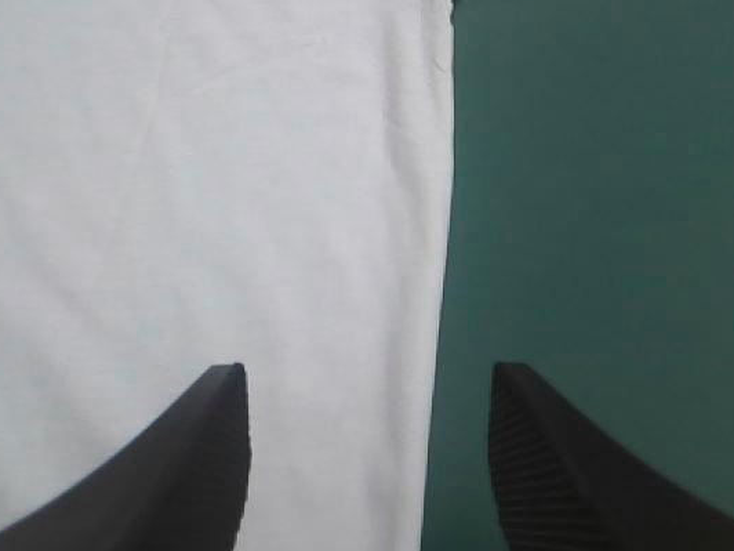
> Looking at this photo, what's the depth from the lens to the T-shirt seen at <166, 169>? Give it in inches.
About 13.0 in from the camera.
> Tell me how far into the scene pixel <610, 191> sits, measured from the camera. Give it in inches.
That's 12.1 in.
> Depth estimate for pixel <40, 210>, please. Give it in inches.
I'd say 12.8 in.
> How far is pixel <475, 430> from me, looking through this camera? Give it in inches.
It's 10.8 in away.
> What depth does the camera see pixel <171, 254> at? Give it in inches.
Pixel <171, 254> sits about 12.3 in away.
